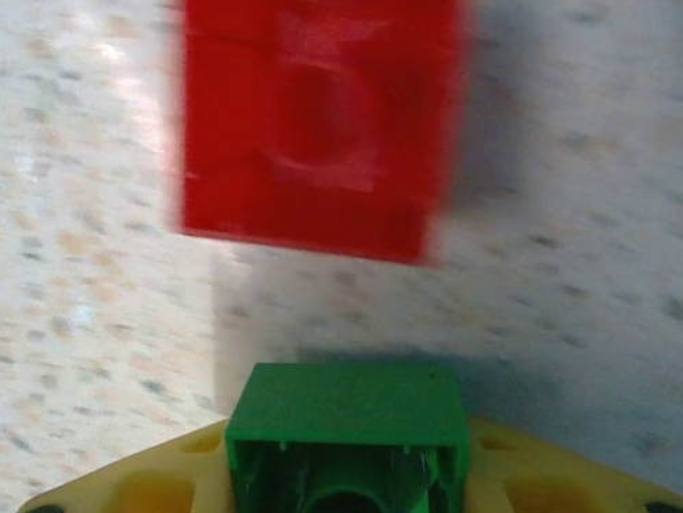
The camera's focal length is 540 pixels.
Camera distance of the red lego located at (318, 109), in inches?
2.4
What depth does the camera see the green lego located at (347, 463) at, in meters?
0.081
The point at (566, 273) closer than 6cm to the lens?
no
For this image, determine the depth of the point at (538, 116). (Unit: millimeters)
78
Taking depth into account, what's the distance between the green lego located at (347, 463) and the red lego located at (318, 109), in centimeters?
5.2
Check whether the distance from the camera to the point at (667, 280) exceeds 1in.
yes
